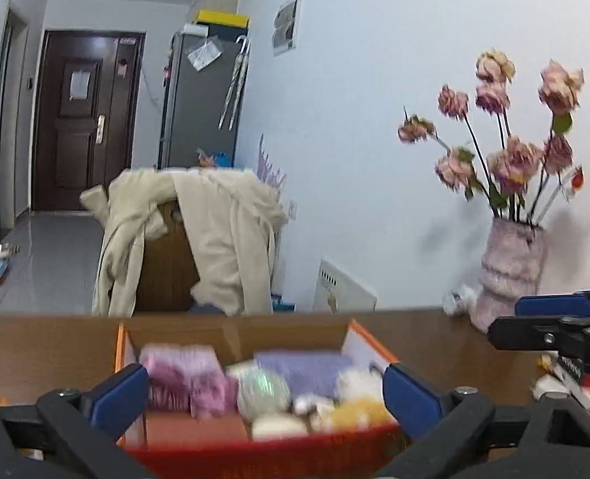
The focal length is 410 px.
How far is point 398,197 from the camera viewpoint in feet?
4.230

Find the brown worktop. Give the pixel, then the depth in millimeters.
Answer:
(36, 347), 498 millimeters

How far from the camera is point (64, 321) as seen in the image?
589mm

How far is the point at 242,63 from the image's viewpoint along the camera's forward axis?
2896 millimetres

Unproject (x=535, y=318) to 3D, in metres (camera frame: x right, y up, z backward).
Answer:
(0.128, -0.039, -0.189)

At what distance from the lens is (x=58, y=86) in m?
3.827

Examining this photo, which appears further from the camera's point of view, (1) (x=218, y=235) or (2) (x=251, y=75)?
(2) (x=251, y=75)

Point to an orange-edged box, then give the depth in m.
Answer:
(270, 452), 0.327 m

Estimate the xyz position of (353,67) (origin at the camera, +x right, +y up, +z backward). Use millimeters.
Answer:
(237, 682, -1543)

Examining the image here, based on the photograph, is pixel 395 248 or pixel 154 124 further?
pixel 154 124

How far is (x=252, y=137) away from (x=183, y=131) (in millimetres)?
577

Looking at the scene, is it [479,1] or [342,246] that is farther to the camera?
[342,246]

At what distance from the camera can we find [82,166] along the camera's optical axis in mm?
4165

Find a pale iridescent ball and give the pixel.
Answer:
(264, 391)

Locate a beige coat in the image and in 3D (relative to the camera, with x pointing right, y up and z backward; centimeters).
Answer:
(225,235), at (-20.2, 1.2, -119.2)

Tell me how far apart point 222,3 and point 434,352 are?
3.630 metres

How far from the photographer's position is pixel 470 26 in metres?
0.960

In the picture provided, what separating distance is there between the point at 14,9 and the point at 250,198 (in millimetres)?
3178

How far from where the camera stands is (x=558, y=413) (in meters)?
0.079

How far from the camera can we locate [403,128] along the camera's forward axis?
0.861m

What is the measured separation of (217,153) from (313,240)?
1.522m
